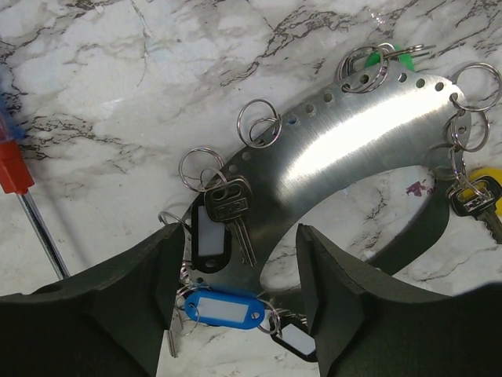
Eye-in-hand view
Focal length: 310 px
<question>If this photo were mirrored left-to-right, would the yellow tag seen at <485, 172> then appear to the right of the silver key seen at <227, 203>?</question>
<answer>no</answer>
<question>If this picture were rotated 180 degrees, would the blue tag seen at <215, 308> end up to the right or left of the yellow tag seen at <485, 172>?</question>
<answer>right</answer>
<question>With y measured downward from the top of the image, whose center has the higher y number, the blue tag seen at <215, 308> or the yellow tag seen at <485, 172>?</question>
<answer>the blue tag</answer>
